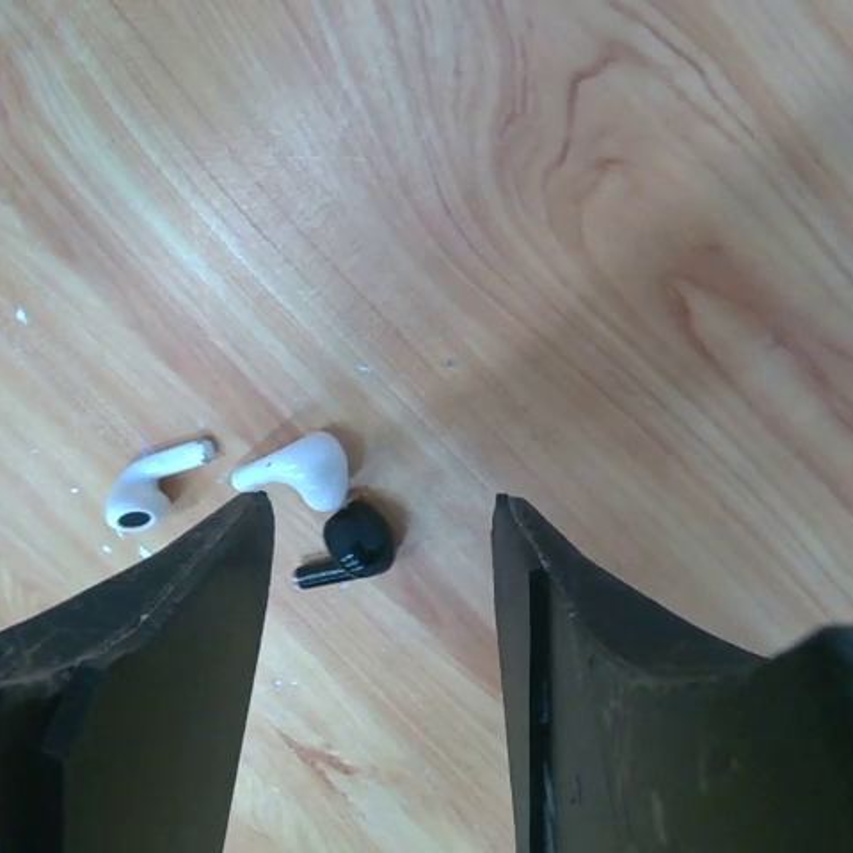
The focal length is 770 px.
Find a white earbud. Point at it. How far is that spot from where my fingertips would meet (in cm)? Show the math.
Where the fingertips would meet: at (372, 514), depth ≈ 14.9 cm
White earbud: at (135, 498), depth ≈ 18.9 cm
Ahead = object depth - fingertip depth = 18.9 - 14.9 = 4.0 cm
Right of the fingertips ≈ -6.0 cm
Down from the fingertips ≈ 0.1 cm
Straight-line distance = √(ahead² + right² + down²) = √(4.0² + (-6.0)² + 0.1²) = 7.2 cm
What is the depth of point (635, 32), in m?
0.14
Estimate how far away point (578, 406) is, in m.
0.16
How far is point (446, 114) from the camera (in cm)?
14.9
